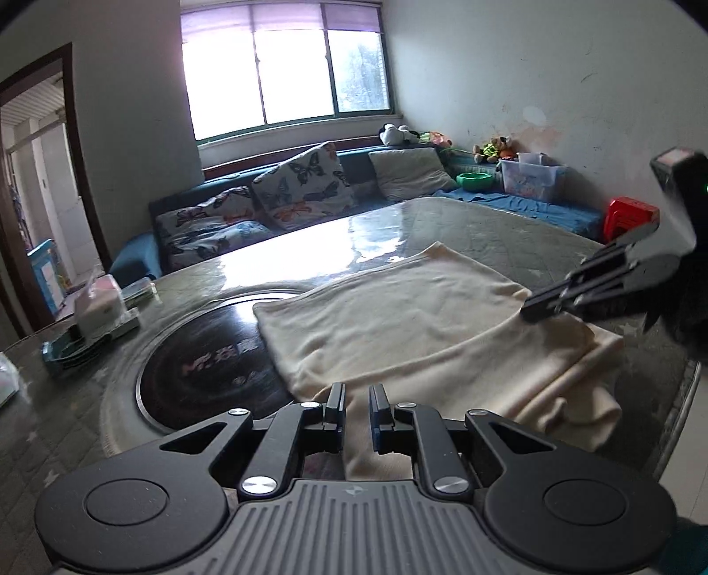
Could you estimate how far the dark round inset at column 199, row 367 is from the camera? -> 31.4 centimetres
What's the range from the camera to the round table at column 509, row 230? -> 54.1 centimetres
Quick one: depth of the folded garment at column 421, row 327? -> 31.5 centimetres
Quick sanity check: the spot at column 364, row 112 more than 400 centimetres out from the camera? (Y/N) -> N
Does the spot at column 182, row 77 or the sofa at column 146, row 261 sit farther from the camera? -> the spot at column 182, row 77
